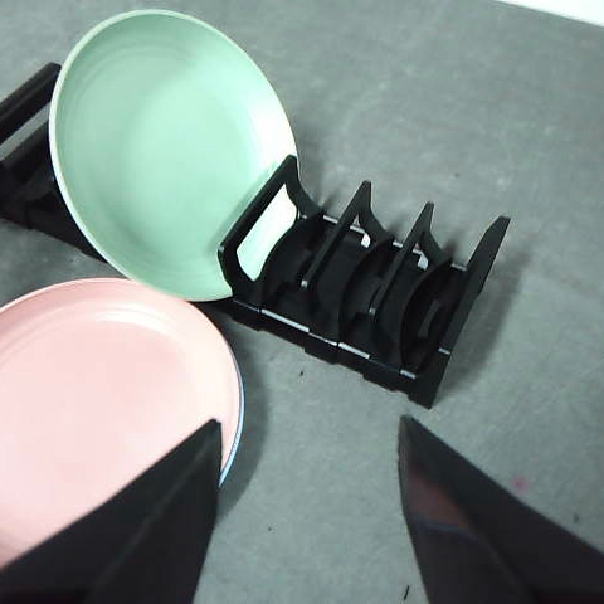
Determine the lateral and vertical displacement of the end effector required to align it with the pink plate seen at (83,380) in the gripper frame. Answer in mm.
157mm left, 124mm down
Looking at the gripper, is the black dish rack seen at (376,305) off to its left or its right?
right
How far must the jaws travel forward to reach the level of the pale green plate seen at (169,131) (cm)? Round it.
33cm
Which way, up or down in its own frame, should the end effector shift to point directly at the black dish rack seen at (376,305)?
down
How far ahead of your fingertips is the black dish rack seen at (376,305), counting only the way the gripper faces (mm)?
216mm
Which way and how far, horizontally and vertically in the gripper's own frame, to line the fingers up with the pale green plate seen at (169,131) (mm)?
101mm left, 37mm up
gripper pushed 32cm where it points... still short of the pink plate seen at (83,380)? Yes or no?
no
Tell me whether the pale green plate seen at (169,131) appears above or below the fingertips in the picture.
above
